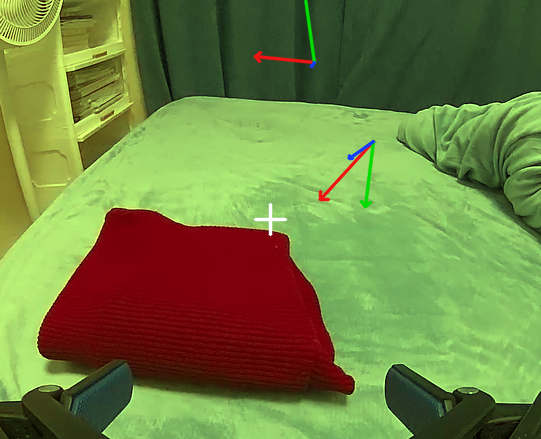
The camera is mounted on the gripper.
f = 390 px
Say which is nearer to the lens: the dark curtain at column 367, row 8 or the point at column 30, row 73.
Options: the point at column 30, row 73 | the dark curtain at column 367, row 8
the point at column 30, row 73
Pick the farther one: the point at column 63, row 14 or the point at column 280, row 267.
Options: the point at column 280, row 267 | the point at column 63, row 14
the point at column 63, row 14
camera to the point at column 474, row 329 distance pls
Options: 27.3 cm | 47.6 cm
47.6 cm
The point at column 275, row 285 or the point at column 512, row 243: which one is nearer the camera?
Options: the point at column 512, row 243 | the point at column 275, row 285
the point at column 275, row 285
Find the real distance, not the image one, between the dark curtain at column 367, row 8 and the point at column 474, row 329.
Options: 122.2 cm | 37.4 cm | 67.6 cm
122.2 cm
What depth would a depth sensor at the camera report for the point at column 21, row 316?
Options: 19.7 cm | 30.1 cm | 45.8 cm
45.8 cm
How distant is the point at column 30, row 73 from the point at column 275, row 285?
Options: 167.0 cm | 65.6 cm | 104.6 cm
104.6 cm
